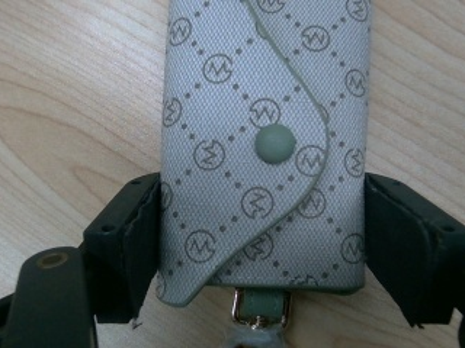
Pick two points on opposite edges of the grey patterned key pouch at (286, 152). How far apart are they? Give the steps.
Real size: about 5.3 cm
Endpoints: (163, 149), (363, 155)
Size in the image = sqrt((363 - 163)^2 + (155 - 149)^2) = 200 px
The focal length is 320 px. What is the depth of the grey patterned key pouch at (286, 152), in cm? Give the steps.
Depth = focal length * real size / size in the image = 320 * 5.3 / 200 = 8.5 cm
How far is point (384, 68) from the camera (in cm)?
11.3
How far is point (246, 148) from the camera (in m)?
0.079
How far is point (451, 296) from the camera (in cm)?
6.6
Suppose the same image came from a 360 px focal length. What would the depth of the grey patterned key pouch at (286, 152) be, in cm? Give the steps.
Depth = focal length * real size / size in the image = 360 * 5.3 / 200 = 9.5 cm
